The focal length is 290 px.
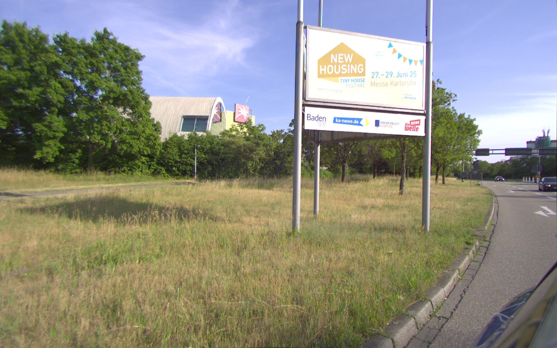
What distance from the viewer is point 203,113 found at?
52.1 m

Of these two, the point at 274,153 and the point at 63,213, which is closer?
the point at 63,213

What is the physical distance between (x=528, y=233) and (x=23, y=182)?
2444cm

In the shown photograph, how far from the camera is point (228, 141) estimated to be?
109ft

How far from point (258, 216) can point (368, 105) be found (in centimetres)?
487

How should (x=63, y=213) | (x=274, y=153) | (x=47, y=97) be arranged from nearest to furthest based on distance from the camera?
(x=63, y=213)
(x=47, y=97)
(x=274, y=153)

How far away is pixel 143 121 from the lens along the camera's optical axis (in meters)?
26.6

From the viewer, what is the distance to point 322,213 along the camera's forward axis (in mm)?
10318

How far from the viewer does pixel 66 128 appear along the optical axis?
78.6 ft

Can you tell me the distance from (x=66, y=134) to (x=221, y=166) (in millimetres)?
14574

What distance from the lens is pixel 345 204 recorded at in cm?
1279

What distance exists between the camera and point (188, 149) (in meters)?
29.6

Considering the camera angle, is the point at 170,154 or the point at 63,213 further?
the point at 170,154

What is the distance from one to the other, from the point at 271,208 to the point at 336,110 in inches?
237

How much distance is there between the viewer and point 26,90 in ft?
74.0

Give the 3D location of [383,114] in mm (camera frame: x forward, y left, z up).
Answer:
(6436, -2440, 1206)

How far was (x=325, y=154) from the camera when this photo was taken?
32.7 meters

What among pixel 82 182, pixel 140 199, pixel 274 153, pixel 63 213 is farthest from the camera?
pixel 274 153

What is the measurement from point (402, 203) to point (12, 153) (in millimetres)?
35890

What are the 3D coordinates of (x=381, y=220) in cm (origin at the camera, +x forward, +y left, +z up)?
(825, -306, -137)

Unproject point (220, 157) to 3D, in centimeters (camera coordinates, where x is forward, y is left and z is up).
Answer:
(3097, 586, 141)

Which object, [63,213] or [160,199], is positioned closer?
[63,213]

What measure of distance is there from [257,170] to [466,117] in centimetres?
2684
